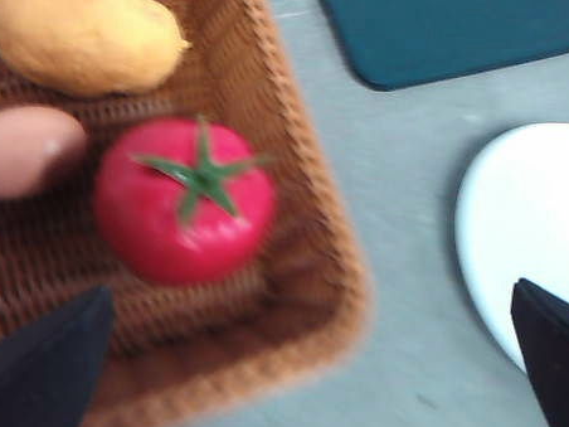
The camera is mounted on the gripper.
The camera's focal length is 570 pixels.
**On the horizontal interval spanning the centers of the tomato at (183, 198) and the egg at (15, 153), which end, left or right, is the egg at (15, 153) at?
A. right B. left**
B. left

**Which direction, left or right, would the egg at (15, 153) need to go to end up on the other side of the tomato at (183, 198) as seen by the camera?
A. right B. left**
A. right

